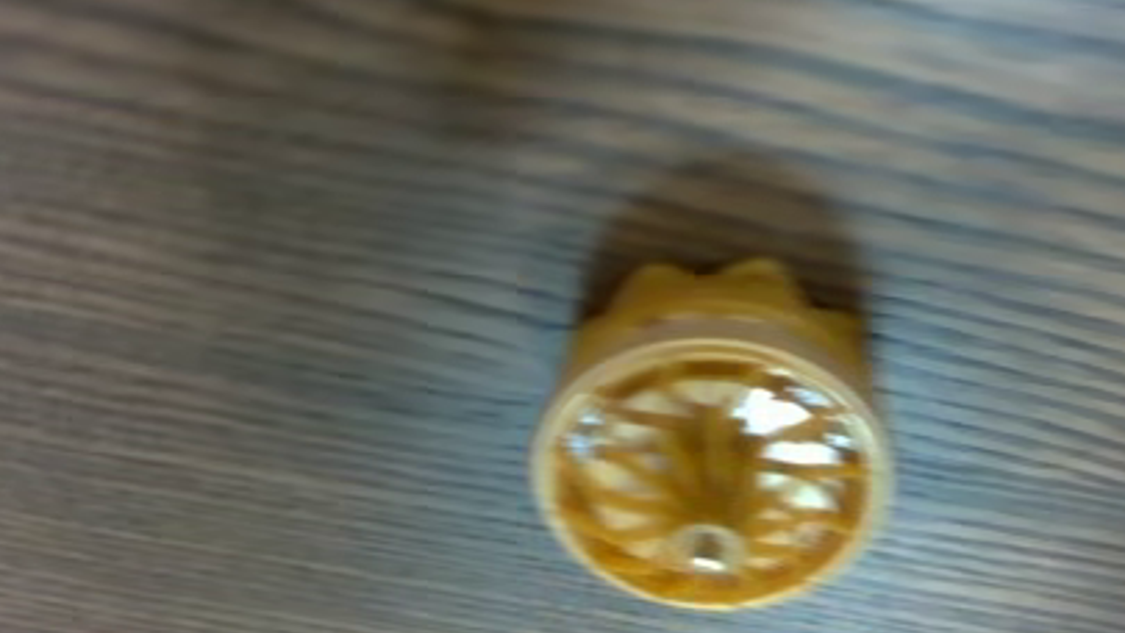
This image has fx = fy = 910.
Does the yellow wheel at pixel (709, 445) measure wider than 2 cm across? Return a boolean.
true
